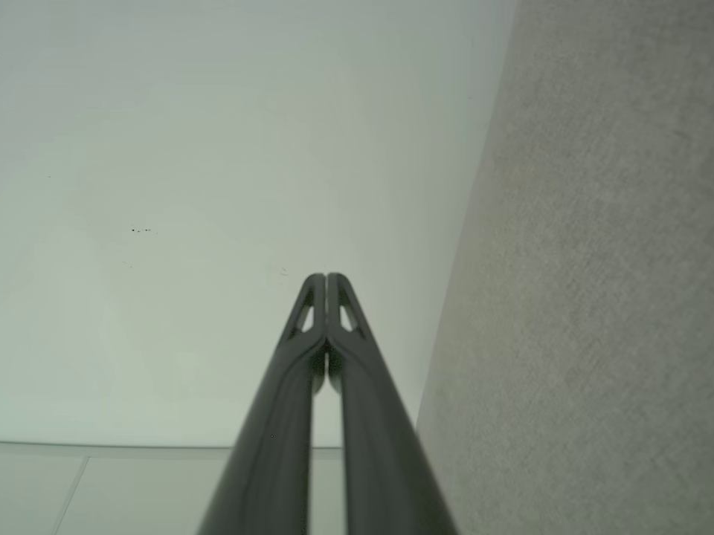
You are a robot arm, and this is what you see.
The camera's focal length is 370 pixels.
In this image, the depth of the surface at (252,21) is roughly 45.2 centimeters.
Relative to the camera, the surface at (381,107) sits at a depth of 52.3 centimeters.
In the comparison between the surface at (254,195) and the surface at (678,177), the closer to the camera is the surface at (678,177).
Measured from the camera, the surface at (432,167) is 57.7 centimeters away.
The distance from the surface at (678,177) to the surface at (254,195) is 53.4 centimeters.
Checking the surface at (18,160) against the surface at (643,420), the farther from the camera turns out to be the surface at (18,160).
